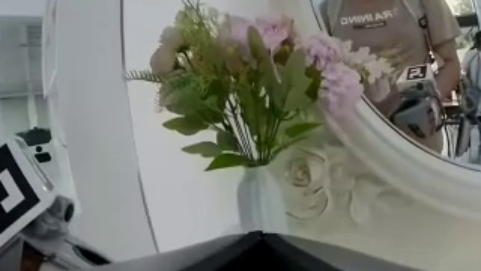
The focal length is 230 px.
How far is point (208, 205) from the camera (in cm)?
57.4
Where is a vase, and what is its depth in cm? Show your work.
Pixel: (260, 207)
Edges: (238, 200), (283, 200)
Size in the image = 283 - 238 = 45 px
Real size: about 5.4 cm
Distance from the camera = focal length * real size / size in the image = 230 * 5.4 / 45 = 27.6 cm
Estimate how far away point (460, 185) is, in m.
0.190
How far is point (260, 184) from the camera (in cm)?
25.8
